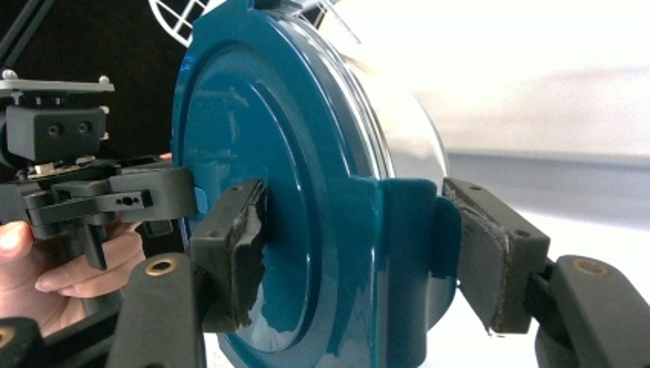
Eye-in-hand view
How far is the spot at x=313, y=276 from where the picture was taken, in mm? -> About 83mm
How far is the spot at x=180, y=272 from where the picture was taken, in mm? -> About 63mm
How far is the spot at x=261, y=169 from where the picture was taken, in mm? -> About 101mm
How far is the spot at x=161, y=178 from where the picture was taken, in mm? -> About 156mm
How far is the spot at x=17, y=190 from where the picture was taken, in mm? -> About 168mm
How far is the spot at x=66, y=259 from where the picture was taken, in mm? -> About 205mm
